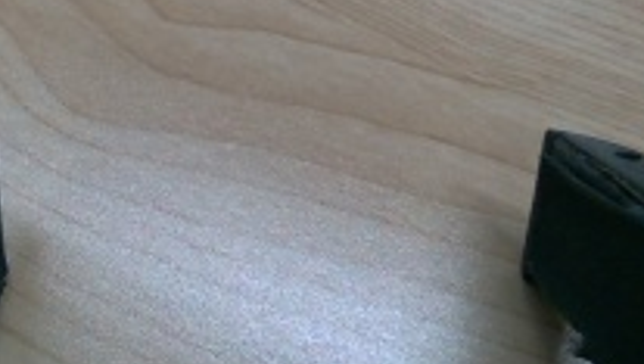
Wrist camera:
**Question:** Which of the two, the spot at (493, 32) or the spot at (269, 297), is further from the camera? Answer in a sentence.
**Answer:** Ranking the spot at (493, 32) and the spot at (269, 297) by depth, the farther comes out as the spot at (493, 32).

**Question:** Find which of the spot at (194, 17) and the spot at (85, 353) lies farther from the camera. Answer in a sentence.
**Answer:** Out of the spot at (194, 17) and the spot at (85, 353), the one further from the camera is the spot at (194, 17).

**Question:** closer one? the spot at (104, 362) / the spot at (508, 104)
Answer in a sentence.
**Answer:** Depth-wise, of the spot at (104, 362) and the spot at (508, 104), the nearer is the spot at (104, 362).

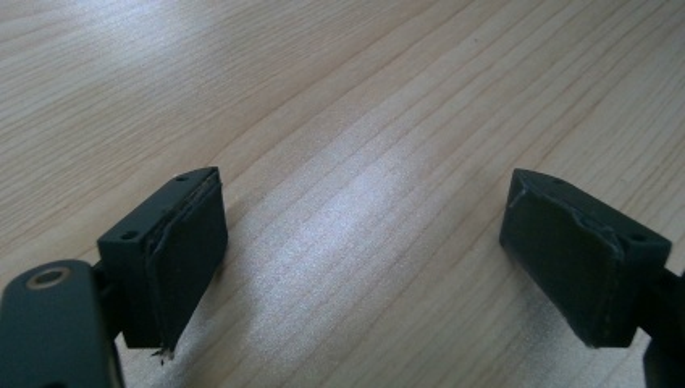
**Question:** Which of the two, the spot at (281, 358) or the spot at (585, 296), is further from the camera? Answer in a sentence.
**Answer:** Ranking the spot at (281, 358) and the spot at (585, 296) by depth, the farther comes out as the spot at (281, 358).

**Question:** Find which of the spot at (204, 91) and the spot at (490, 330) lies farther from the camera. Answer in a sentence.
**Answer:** Out of the spot at (204, 91) and the spot at (490, 330), the one further from the camera is the spot at (204, 91).

